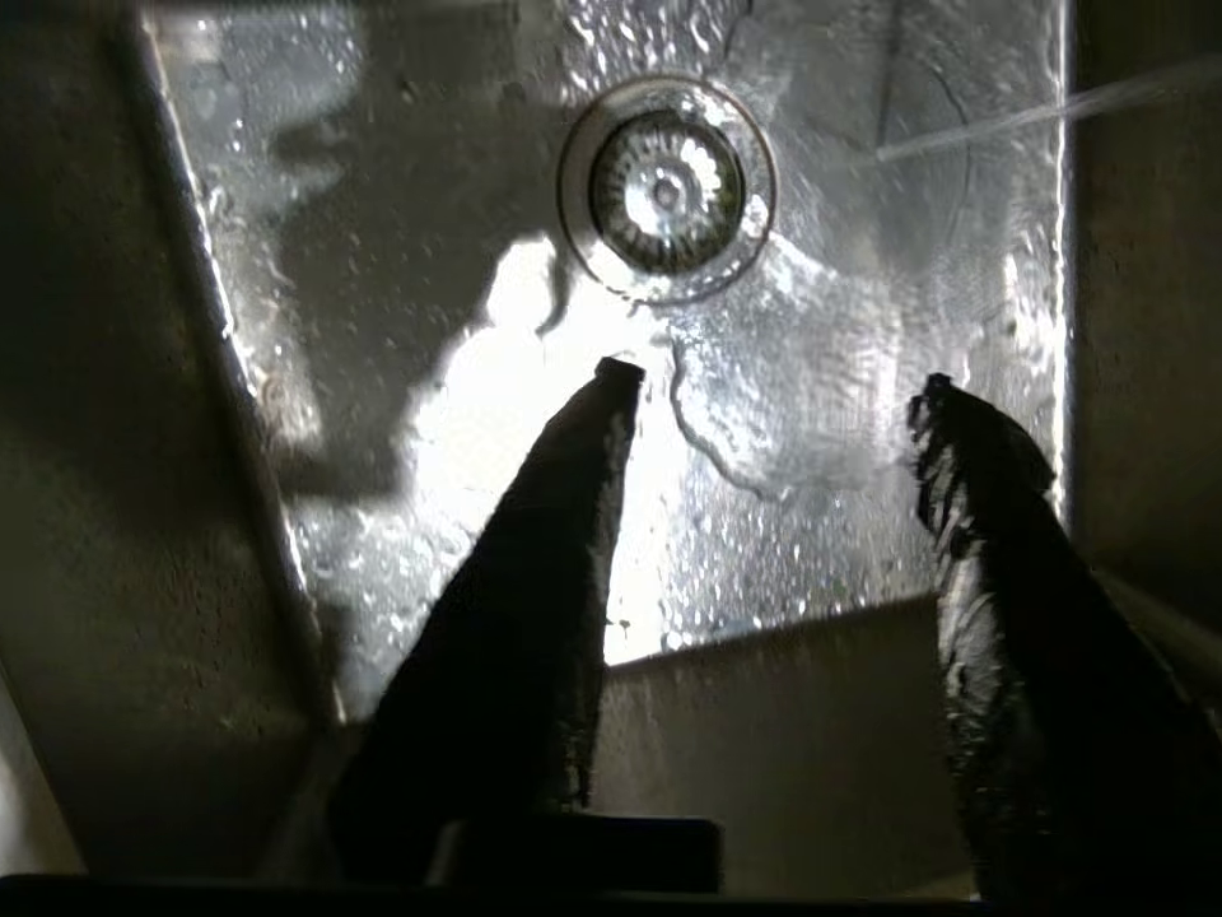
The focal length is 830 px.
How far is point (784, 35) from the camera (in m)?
0.443
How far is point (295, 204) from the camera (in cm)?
40.8
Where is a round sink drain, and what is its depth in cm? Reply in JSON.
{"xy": [665, 163], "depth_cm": 45.0}
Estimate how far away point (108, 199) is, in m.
0.343
